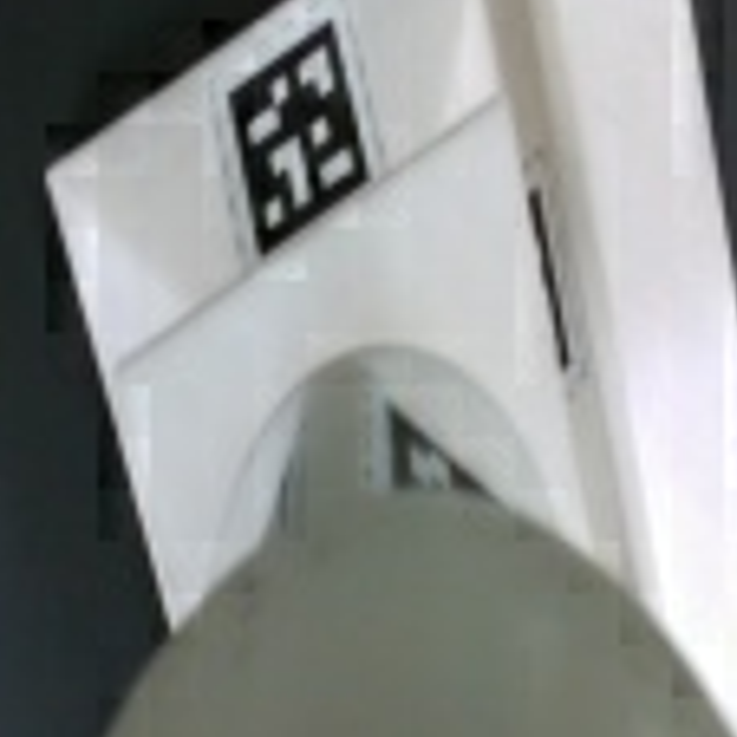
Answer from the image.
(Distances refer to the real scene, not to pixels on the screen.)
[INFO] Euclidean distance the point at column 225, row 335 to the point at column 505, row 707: 7.2 cm
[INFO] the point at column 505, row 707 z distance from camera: 6.8 cm
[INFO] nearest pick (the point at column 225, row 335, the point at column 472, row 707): the point at column 472, row 707
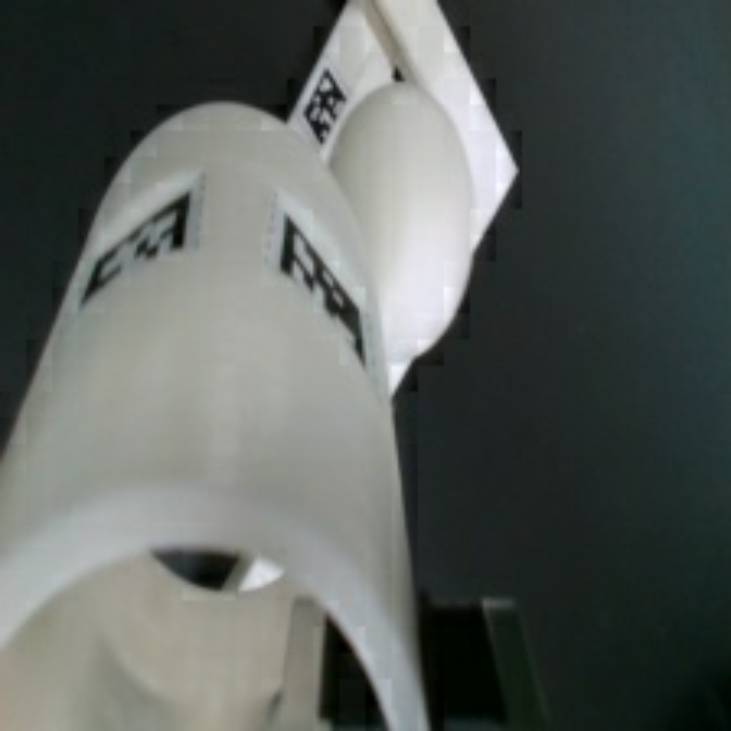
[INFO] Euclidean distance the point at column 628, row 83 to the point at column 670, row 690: 27.6 cm
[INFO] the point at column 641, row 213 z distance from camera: 34.7 cm
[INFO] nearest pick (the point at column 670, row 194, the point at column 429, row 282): the point at column 429, row 282
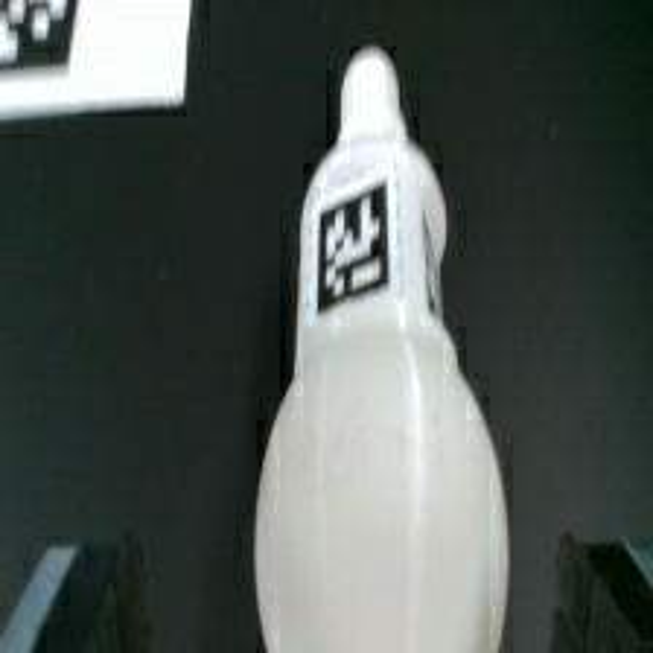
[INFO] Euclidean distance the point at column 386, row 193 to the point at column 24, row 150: 15.4 cm
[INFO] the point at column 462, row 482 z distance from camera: 9.3 cm
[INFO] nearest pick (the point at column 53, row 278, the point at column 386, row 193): the point at column 386, row 193
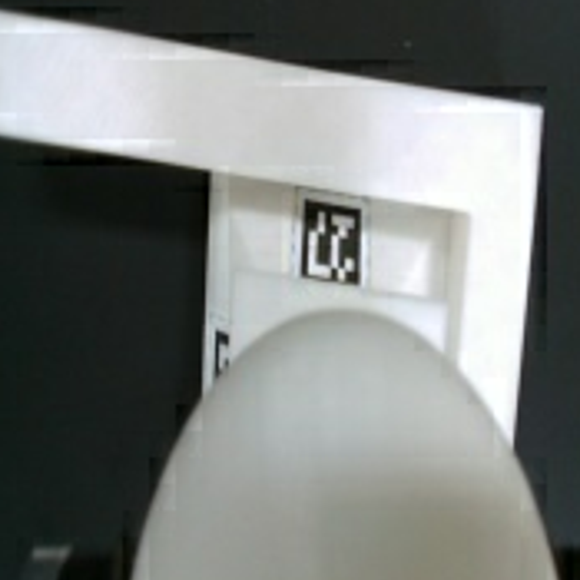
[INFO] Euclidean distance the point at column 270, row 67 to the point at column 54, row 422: 11.7 cm
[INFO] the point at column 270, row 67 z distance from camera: 15.8 cm
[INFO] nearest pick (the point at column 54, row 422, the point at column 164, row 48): the point at column 164, row 48
